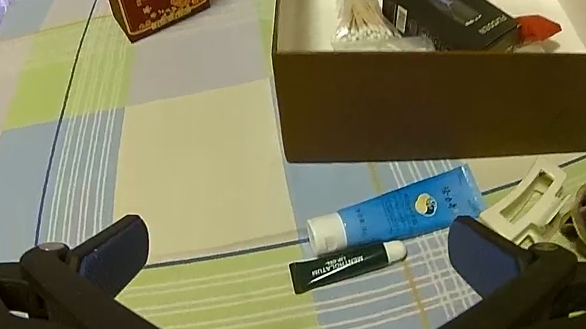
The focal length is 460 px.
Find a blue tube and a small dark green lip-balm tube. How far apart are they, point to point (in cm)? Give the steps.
Blue tube: pixel (395, 209), depth ~ 32.9 cm
Small dark green lip-balm tube: pixel (345, 265), depth ~ 31.0 cm
Difference in the image plane ~ 5.3 cm
Depth difference = 32.9 - 31.0 = 1.9 cm
Distance = sqrt(difference in the image plane**2 + depth difference**2) = sqrt(5.3**2 + 1.9**2) = 5.6 cm
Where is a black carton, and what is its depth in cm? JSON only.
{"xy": [447, 15], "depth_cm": 43.1}
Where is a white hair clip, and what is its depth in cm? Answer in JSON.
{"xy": [527, 200], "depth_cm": 31.8}
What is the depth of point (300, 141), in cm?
35.9
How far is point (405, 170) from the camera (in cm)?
37.0
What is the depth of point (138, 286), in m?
0.310
